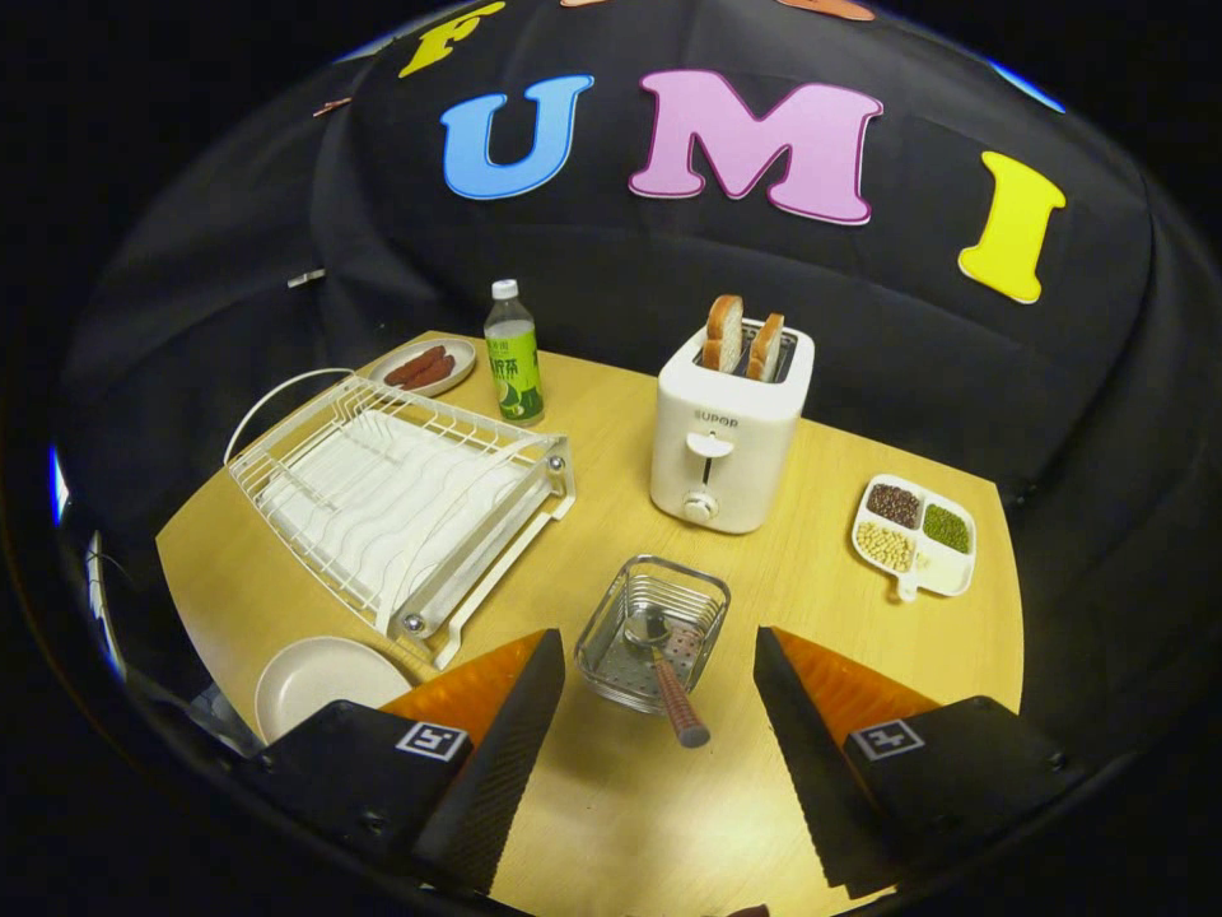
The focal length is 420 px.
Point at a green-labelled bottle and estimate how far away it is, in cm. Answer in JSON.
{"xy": [508, 326], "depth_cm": 42.0}
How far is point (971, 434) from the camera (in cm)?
57.7
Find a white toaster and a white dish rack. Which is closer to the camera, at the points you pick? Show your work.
White toaster: at (723, 431), depth ≈ 31.6 cm
White dish rack: at (400, 488), depth ≈ 39.8 cm
Compare the depths: 31.6 < 39.8
Closer to the camera: white toaster
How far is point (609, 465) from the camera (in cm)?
47.0
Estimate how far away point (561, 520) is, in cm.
40.2
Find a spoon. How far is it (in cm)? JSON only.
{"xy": [643, 628], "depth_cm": 28.3}
